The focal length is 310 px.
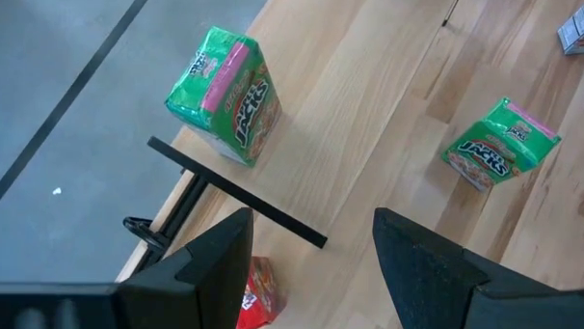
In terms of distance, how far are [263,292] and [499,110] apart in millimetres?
323

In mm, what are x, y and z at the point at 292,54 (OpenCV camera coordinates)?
(1, -124, 355)

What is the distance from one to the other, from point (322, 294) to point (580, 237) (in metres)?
0.342

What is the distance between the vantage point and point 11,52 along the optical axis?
1.743 metres

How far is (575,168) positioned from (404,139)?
22.8cm

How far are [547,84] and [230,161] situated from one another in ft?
1.557

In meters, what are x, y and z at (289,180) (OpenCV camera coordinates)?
(-0.002, 0.017, 0.317)

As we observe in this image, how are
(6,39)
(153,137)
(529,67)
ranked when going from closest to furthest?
(153,137), (529,67), (6,39)

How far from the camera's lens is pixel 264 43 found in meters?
0.363

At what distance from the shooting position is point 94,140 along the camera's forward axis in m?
1.530

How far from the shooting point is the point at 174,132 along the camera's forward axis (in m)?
1.482

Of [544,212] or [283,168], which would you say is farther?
[544,212]

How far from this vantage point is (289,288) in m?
0.428

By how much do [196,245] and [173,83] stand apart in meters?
1.641

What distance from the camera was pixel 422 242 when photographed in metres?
0.077

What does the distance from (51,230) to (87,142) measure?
17.49 inches

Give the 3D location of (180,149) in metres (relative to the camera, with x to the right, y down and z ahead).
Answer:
(-0.120, -0.017, 0.336)

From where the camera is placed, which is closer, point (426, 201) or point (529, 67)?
point (426, 201)

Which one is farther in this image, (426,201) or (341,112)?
(426,201)

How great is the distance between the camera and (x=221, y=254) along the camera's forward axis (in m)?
0.070

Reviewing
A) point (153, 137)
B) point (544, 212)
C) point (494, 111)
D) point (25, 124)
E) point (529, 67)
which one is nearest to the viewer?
point (153, 137)

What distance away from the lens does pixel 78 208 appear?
1448 millimetres

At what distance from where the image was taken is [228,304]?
0.077 meters
